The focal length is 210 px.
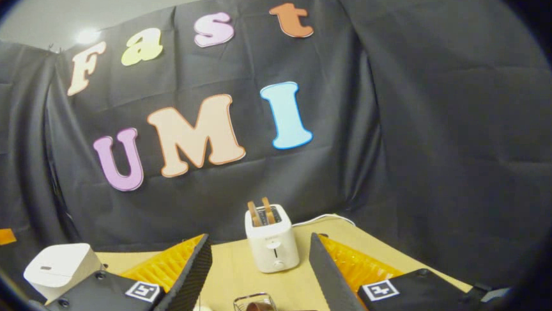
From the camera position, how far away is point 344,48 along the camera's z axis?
2.886 feet

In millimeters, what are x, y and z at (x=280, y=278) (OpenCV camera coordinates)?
(20, 399, 496)

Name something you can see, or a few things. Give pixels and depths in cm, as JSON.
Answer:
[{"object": "toaster", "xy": [271, 238], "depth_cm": 50.2}]

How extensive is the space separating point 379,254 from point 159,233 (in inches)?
36.85

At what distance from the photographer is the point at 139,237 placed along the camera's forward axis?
77.7 cm

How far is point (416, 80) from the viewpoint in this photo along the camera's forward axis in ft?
2.209

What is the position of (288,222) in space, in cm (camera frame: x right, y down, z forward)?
(3.6, 20.8, 53.8)

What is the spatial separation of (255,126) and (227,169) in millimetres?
251

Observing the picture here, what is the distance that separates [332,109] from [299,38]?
45.0 cm

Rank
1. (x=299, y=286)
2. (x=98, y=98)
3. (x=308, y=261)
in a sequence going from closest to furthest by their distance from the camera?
1. (x=299, y=286)
2. (x=308, y=261)
3. (x=98, y=98)

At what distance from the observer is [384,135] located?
93.1 centimetres

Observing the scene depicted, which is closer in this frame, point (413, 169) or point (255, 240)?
point (255, 240)

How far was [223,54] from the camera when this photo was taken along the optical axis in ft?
2.781

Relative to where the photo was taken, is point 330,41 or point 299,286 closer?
point 299,286

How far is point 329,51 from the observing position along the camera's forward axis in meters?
0.895

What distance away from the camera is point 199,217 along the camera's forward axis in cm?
86.0

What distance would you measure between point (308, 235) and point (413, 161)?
23.49 inches

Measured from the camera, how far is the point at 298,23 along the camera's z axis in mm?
861
